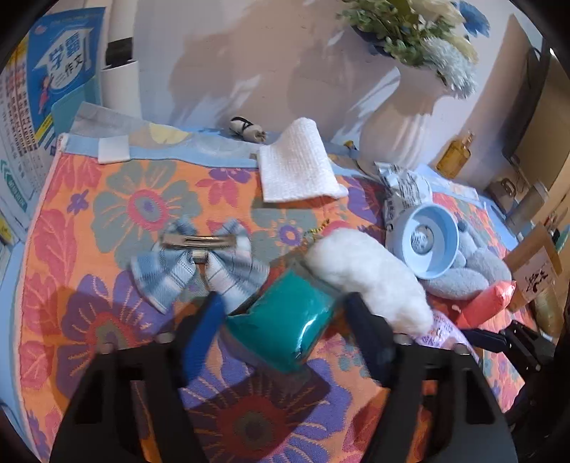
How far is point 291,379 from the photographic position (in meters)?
0.106

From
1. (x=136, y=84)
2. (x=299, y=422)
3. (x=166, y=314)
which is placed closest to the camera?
(x=299, y=422)

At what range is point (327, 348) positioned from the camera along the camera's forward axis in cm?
12.2

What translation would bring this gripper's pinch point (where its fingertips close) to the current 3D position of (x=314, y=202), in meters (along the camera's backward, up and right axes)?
(-0.072, 0.068, 0.030)

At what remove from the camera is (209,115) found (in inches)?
10.38

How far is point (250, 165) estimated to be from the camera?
0.215m

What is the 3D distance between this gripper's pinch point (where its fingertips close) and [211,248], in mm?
53

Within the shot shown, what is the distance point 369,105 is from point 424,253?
25.5 centimetres

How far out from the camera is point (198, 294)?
0.124 meters

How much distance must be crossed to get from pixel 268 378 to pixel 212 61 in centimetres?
32.9

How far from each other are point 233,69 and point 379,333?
0.311 meters

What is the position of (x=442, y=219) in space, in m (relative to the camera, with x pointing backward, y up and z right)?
(-0.163, 0.017, 0.148)

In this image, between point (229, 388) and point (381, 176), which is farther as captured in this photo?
point (381, 176)

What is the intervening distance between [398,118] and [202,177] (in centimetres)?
22.8

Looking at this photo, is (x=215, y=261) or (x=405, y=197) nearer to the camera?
(x=215, y=261)

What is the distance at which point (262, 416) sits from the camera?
0.089 metres

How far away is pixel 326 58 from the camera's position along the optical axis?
0.725 feet

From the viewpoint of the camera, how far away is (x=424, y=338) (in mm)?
121

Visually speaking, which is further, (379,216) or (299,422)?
(379,216)

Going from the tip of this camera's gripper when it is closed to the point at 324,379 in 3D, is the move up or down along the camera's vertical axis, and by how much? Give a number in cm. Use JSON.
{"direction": "down", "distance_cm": 5.0}

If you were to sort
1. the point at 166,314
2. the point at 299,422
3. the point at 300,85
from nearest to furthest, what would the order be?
the point at 299,422
the point at 166,314
the point at 300,85

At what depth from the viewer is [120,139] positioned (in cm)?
16.0

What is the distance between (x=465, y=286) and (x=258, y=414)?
0.193 metres

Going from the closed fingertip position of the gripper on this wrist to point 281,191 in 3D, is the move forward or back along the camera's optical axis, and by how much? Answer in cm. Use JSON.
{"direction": "forward", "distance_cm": 4.9}

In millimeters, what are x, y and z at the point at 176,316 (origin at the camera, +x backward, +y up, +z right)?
(-113, -46, -63)

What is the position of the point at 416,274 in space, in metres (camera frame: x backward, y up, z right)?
(-0.162, -0.032, 0.116)

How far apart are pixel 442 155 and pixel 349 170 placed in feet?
1.102
